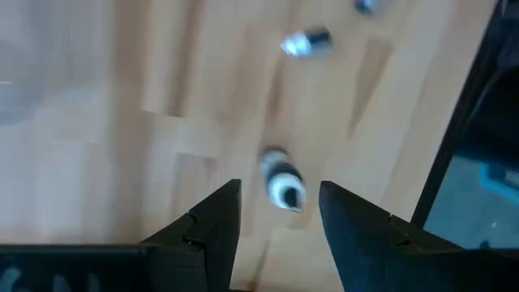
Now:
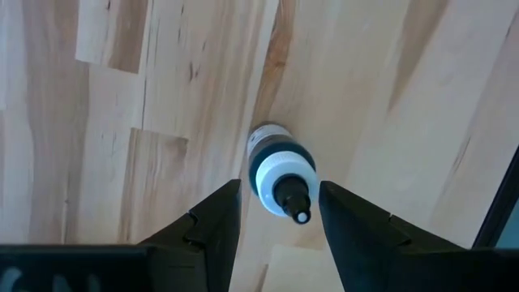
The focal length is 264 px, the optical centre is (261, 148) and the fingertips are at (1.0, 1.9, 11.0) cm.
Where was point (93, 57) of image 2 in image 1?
[154, 108]
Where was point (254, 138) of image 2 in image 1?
[265, 160]
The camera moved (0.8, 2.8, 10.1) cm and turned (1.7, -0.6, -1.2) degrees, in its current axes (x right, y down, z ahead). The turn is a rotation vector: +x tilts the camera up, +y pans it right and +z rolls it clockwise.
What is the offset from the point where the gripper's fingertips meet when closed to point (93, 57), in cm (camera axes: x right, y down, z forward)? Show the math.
Match in image 1: (154, 108)
Lens distortion: small
Corrected for the turn = (154, 108) rotated by (-1.7, 0.6, 1.2) degrees = (158, 114)
Parallax in x = 158 - 93 = 65 px
Pixels from centre = 158 - 261 = -103 px
Depth = (focal length * move right - pixels from centre * move ahead) / parallax = (264 * 0.8 - (-103) * 10.1) / 65 = (211.2 - (-1040.3)) / 65 = 1251.5 / 65 = 19.3 cm
Right of the camera ≈ -12.5 cm
Down from the camera ≈ -6.7 cm
Offset = (right, down, depth) - fingertips = (-12.5, -6.7, 19.3) - (1.0, 1.9, 11.0) = (-13.5, -8.6, 8.3) cm
Between the fingers? no
